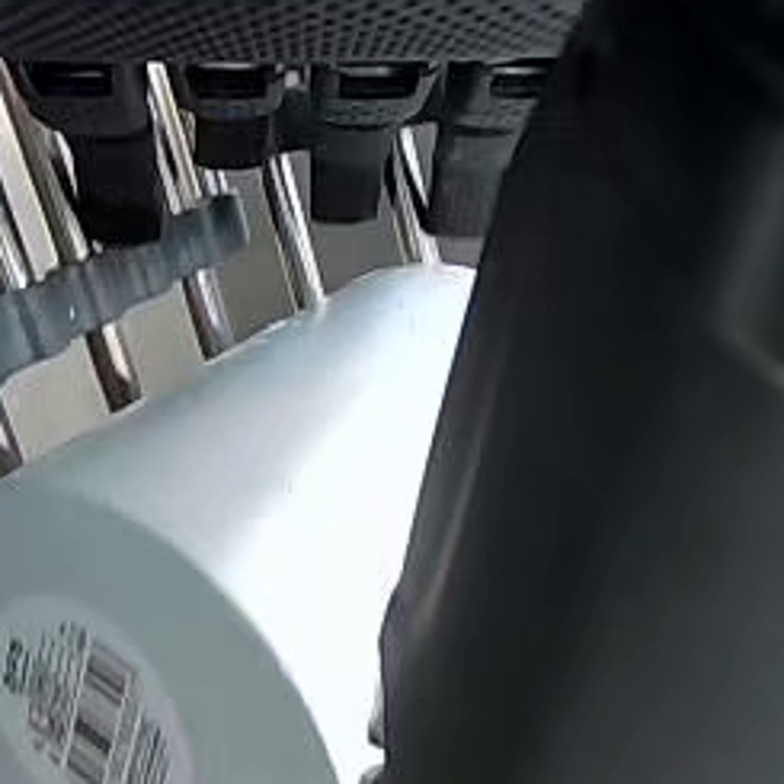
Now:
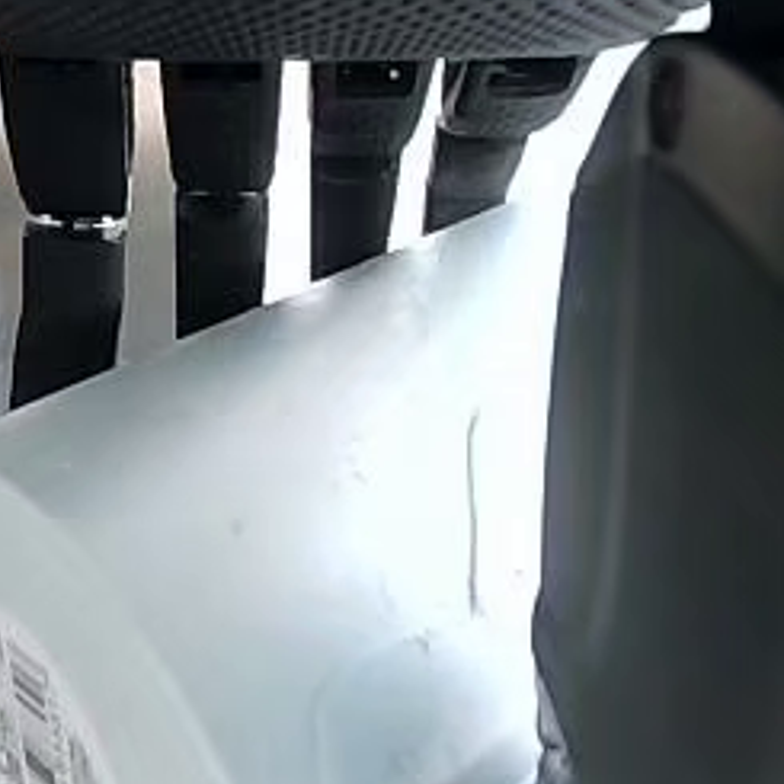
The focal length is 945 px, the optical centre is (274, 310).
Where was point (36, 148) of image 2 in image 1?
moved
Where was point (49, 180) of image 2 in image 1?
moved
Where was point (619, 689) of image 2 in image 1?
on the gripper
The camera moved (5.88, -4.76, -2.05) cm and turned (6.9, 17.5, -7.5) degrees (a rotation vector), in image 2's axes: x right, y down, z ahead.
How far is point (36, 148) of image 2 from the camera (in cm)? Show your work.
Match in image 1: it moved, so can't triangulate
Depth ≈ 12.6 cm
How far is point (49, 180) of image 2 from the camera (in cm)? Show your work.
Match in image 1: it moved, so can't triangulate
Depth ≈ 13.1 cm
